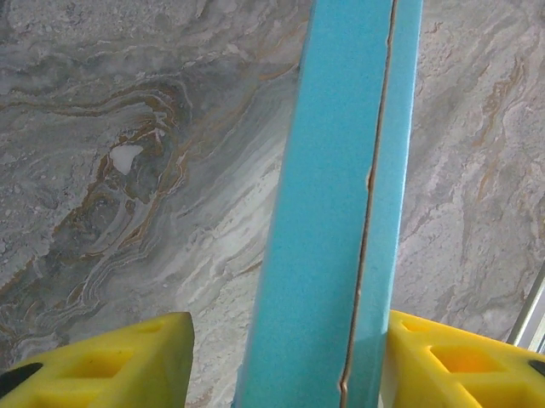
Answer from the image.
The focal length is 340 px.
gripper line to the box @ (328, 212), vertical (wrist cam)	35 mm up
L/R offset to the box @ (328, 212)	11 mm right
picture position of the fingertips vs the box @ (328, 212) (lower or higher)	lower
